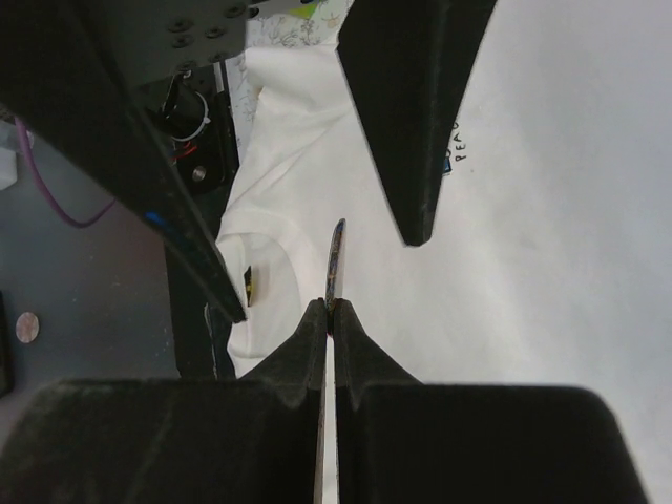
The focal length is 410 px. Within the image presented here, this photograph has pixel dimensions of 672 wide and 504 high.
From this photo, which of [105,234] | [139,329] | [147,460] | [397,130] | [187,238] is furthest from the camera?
[105,234]

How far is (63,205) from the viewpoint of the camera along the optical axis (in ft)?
2.021

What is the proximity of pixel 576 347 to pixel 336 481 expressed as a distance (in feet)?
1.079

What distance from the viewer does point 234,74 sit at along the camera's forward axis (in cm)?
52.0

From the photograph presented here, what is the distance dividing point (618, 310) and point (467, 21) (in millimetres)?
315

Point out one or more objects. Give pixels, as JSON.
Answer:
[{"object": "brooch", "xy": [336, 257]}]

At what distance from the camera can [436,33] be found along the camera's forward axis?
0.092m

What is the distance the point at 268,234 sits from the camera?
1.484 ft

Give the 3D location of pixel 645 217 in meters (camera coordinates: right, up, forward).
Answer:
(0.246, 0.031, 0.325)

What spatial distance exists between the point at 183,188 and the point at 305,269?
338 millimetres

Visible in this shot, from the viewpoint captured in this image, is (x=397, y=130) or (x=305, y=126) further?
(x=305, y=126)

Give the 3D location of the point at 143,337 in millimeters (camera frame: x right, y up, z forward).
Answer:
(-241, -101, 512)

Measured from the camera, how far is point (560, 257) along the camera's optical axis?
0.345 m

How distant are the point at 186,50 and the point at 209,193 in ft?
1.322

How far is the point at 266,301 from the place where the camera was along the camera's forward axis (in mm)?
442

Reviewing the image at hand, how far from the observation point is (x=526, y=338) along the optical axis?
0.345 meters

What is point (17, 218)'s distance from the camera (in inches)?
25.83

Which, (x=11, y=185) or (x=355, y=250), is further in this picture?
(x=11, y=185)
